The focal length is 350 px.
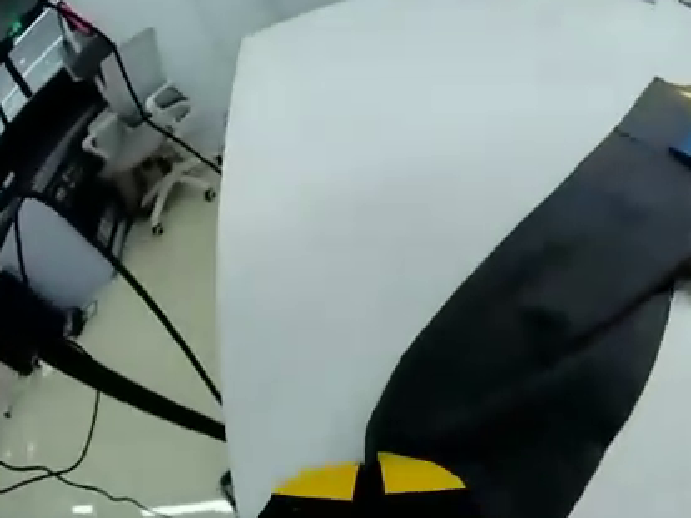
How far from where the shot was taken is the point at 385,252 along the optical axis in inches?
6.96

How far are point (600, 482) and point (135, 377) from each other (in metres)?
1.514

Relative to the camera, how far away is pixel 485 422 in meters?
0.107

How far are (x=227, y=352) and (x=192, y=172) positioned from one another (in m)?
2.097

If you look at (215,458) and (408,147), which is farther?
(215,458)

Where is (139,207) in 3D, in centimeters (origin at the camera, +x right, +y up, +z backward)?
(-130.7, 36.1, -195.9)

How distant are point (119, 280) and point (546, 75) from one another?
197.5cm

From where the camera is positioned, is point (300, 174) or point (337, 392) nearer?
point (337, 392)

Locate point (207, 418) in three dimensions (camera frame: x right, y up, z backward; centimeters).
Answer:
(-23.4, -25.9, -51.3)

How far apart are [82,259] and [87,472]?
1015 mm

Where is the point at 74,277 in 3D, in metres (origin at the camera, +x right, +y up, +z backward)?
(-1.422, -0.045, -1.448)

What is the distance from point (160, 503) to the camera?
0.845 metres

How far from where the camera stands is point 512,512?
0.086 meters

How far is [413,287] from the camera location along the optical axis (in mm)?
159

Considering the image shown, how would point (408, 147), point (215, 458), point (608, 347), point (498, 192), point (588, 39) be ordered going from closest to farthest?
point (608, 347), point (498, 192), point (408, 147), point (588, 39), point (215, 458)

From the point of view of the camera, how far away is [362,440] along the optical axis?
0.404 ft

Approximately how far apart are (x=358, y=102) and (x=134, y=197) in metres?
2.111

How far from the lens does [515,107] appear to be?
0.747ft

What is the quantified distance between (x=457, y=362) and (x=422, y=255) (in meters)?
0.061

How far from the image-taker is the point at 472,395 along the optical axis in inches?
4.48

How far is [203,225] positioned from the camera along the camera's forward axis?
162.2 cm

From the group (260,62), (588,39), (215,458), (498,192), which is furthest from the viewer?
(215,458)
